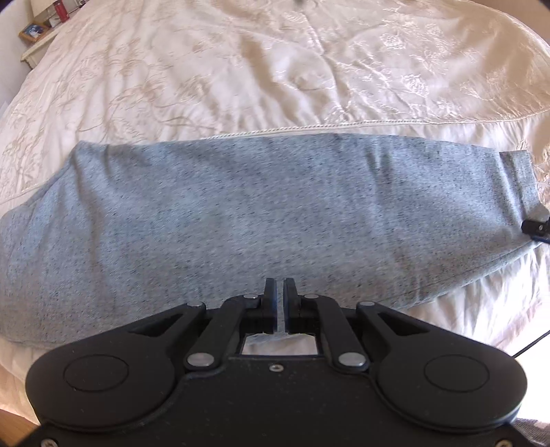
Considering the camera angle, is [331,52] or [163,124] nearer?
[163,124]

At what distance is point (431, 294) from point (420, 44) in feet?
1.548

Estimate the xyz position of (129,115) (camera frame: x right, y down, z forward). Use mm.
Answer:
(-212, -153, 294)

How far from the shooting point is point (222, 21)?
37.8cm

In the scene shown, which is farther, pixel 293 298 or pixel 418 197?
pixel 418 197

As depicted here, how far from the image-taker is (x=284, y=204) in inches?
9.52

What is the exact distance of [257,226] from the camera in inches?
9.24

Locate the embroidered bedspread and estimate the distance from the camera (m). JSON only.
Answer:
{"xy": [275, 69], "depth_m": 0.313}

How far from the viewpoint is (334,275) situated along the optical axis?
21.6cm

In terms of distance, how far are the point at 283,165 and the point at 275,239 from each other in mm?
77

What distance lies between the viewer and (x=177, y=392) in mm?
46

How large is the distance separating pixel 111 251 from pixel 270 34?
1.353 feet

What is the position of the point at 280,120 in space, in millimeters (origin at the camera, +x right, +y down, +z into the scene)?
(2, -119, 280)

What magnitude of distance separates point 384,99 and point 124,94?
387 mm

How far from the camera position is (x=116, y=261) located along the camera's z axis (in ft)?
0.711

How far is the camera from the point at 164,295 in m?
0.207

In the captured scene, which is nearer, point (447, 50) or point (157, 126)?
point (157, 126)

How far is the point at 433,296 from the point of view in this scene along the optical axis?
8.27 inches
